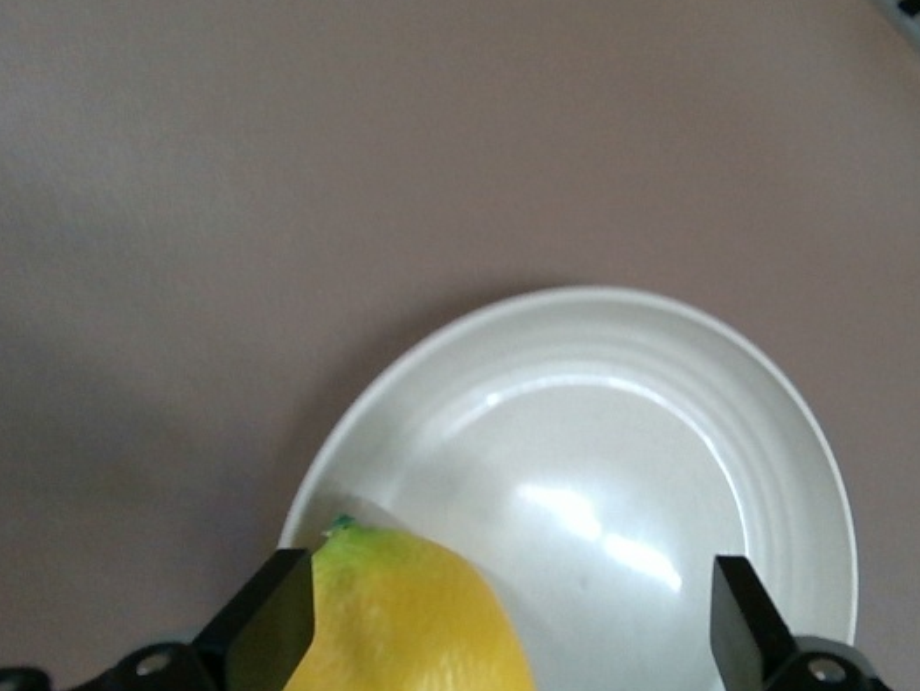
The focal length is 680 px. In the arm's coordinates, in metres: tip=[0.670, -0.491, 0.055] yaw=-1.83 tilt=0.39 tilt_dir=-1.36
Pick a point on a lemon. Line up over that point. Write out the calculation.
Lemon: at (403, 641)
Spot straight below the gripper: (468, 544)
Error right in the image ≈ -0.027 m
Error up in the image ≈ -0.009 m
Image right, in the arm's axes = (cos(yaw), sin(yaw)) = (cos(-1.83), sin(-1.83)) = (-0.256, -0.967)
Image up, in the arm's axes = (-sin(yaw), cos(yaw)) = (0.967, -0.256)
Move = error right × image right + error up × image up = -0.027 × (-0.256, -0.967) + (-0.009) × (0.967, -0.256) = (-0.002, 0.028) m
Target = tip + move = (0.670, -0.491) + (-0.002, 0.028) = (0.668, -0.463) m
Length of the move = √((-0.002)² + 0.028²) = 0.028 m
Already lined up (within 0.02 m)? 0.028 ≥ 0.02, so no
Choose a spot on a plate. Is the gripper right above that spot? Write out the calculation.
Plate: at (604, 411)
Spot straight below the gripper: (468, 544)
Error right in the image ≈ 0.048 m
Error up in the image ≈ 0.040 m
Image right, in the arm's axes = (cos(yaw), sin(yaw)) = (cos(-1.83), sin(-1.83)) = (-0.256, -0.967)
Image up, in the arm's axes = (-sin(yaw), cos(yaw)) = (0.967, -0.256)
Move = error right × image right + error up × image up = 0.048 × (-0.256, -0.967) + 0.040 × (0.967, -0.256) = (0.026, -0.057) m
Target = tip + move = (0.670, -0.491) + (0.026, -0.057) = (0.696, -0.548) m
Length of the move = √(0.026² + (-0.057)²) = 0.063 m
Lined up (within 0.02 m)? 0.063 ≥ 0.02, so no
